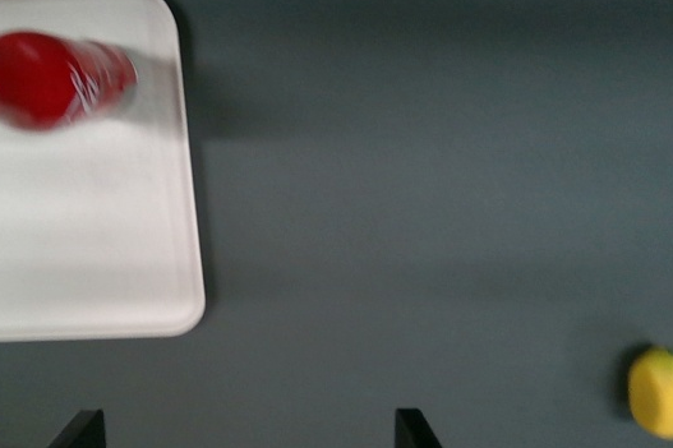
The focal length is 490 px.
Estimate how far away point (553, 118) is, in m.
0.36
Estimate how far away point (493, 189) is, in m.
0.38
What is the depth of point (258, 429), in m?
0.46
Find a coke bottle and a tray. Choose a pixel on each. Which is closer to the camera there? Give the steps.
Coke bottle: at (32, 79), depth: about 21.6 cm
Tray: at (4, 232), depth: about 39.3 cm
Comparison: 21.6 < 39.3
Closer: coke bottle
